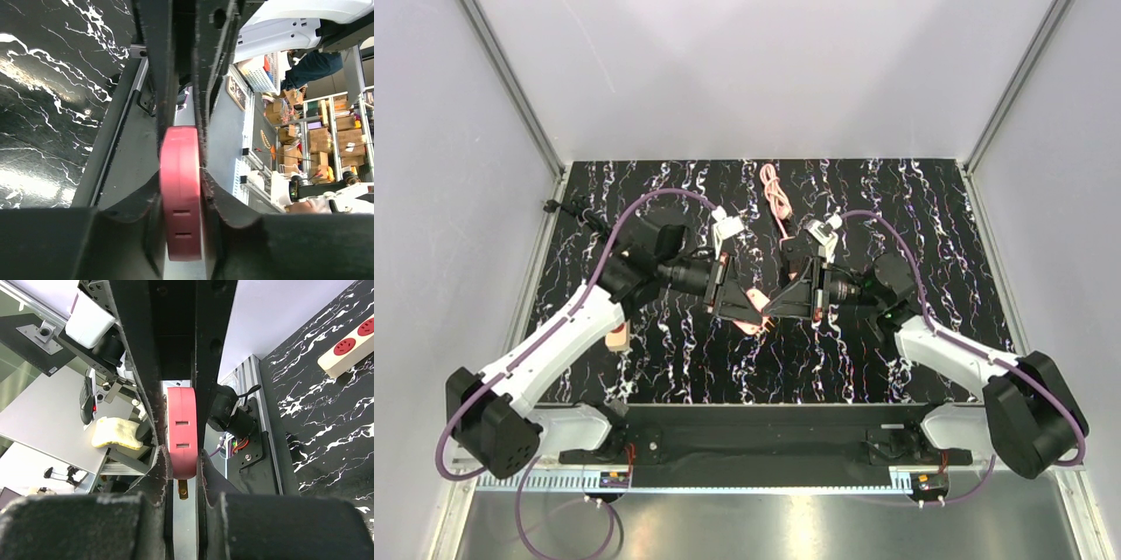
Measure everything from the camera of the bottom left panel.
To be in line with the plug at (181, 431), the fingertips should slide 0.2 cm left.
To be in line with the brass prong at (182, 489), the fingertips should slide 0.2 cm left.
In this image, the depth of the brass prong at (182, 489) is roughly 13.4 cm.
